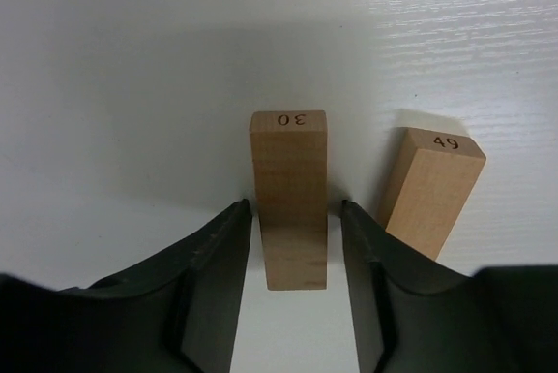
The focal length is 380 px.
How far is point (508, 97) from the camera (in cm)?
12.5
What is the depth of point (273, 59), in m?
0.118
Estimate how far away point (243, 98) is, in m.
0.125
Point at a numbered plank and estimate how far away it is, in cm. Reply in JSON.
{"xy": [437, 168], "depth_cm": 12.5}
